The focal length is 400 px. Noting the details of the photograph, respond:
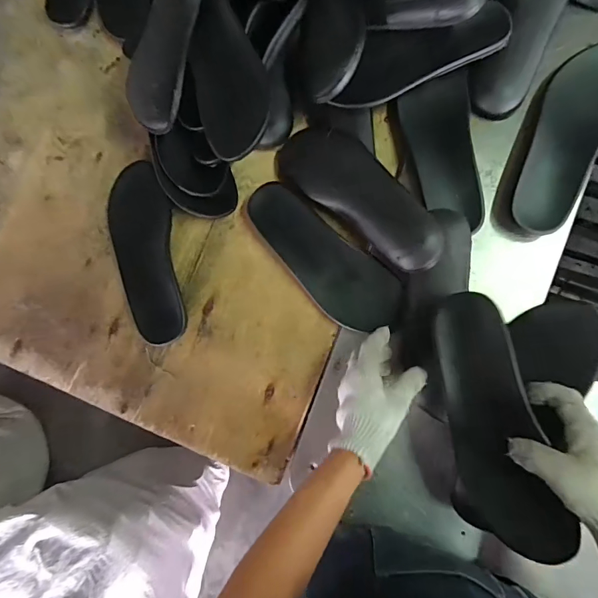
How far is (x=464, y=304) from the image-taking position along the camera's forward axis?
0.444m

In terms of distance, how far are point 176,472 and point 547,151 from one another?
46.40 inches

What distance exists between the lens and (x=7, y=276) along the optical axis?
65.6cm

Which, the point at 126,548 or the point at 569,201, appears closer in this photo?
the point at 569,201

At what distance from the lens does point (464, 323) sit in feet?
1.452

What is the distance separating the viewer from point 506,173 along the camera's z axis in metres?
0.537

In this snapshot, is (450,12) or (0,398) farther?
(0,398)

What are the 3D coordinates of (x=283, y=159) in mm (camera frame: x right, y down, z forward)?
(-21, -203, 591)

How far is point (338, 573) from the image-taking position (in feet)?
1.400

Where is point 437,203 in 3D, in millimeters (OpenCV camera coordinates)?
(180, -124, 513)

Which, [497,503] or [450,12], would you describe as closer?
[497,503]

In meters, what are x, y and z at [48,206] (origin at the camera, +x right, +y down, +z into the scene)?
(-0.390, -0.145, 0.649)

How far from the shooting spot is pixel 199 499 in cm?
115.4

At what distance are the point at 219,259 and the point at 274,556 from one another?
385 millimetres

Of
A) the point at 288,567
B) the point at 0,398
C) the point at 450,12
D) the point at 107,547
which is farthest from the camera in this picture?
the point at 0,398

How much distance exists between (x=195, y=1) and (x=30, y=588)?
1357 millimetres

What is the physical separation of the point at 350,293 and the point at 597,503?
13.15 inches

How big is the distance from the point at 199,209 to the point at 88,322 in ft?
0.792

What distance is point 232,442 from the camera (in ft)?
1.871

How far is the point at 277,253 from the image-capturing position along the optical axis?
22.14 inches

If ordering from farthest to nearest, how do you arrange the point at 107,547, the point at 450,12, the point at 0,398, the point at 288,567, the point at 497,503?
the point at 0,398, the point at 107,547, the point at 450,12, the point at 497,503, the point at 288,567

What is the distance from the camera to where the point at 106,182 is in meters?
0.637

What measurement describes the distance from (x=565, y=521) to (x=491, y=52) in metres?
0.558
